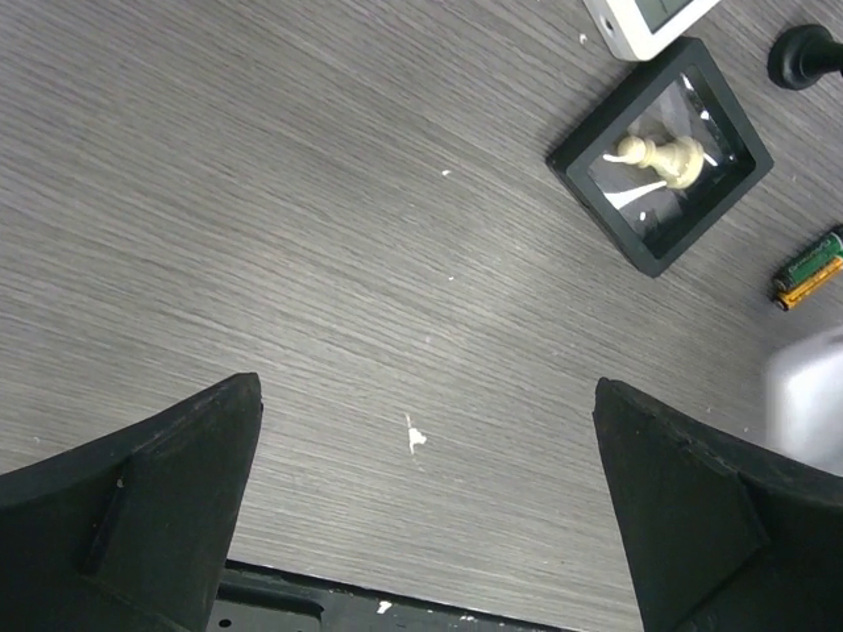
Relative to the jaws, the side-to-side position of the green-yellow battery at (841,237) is 20.3 cm right.
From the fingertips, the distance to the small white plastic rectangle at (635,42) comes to 15.0 cm.
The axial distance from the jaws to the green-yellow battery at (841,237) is 12.6 cm.
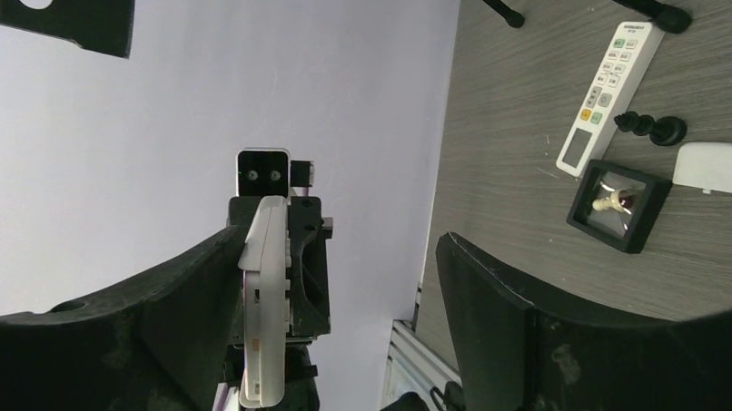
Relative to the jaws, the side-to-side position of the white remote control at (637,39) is 26.3 cm right.
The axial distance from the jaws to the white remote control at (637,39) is 25.1 cm.
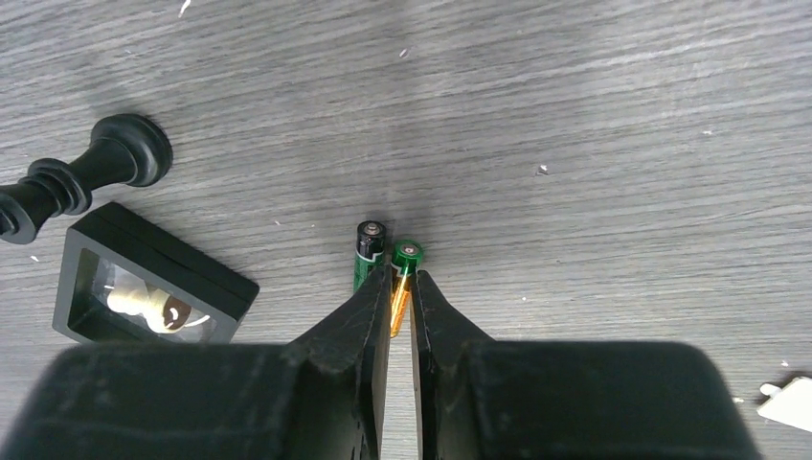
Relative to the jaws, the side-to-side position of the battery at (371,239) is 1.0 cm left.
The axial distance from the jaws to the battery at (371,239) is 0.7 cm.
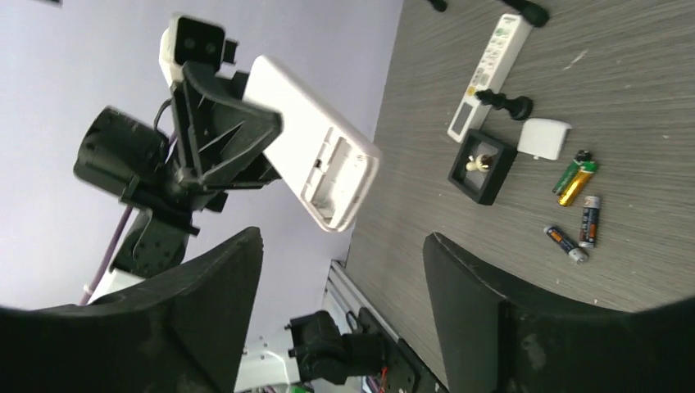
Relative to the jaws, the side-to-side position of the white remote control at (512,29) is 17.8 cm right.
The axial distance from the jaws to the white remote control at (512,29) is 30.0 cm.
